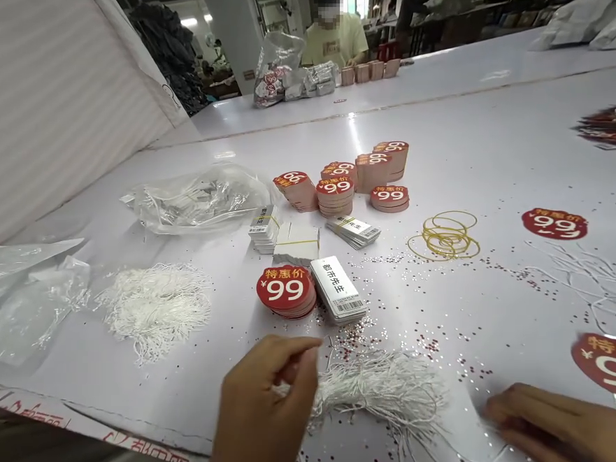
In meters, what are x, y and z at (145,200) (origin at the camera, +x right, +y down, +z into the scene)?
(-0.286, -0.070, 0.351)

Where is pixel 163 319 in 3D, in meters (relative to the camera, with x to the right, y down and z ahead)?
(-0.215, 0.177, 0.299)

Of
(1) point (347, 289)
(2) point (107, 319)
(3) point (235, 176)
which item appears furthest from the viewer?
(3) point (235, 176)

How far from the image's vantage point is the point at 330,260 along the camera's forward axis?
0.29 meters

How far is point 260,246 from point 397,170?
35.4 cm

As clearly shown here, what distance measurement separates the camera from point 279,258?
1.214 ft

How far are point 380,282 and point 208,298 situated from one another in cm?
27.1

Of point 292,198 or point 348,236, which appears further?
point 292,198

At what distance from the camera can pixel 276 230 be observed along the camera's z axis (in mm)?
392

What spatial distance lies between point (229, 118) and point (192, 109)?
0.48 m

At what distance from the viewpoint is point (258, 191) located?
1.645 ft

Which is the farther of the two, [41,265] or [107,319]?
[41,265]

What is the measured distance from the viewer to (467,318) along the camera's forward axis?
0.937 feet

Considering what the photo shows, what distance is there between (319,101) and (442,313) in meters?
1.44

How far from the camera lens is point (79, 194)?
0.81 metres

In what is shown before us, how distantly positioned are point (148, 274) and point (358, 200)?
447mm

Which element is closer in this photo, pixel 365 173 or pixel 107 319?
pixel 107 319

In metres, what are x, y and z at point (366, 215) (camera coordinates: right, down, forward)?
(0.112, -0.040, 0.447)

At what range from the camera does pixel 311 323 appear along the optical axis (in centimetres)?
29.4

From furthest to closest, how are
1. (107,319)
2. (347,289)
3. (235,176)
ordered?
(235,176)
(107,319)
(347,289)

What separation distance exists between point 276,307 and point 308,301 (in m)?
0.04

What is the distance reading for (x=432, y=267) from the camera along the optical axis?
1.123 ft

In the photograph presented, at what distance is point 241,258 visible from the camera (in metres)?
0.41
